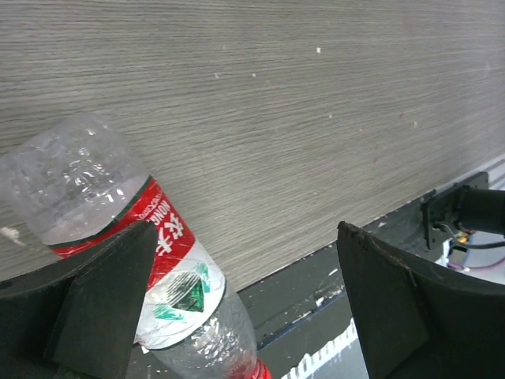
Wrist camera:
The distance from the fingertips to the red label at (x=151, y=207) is 2 in.
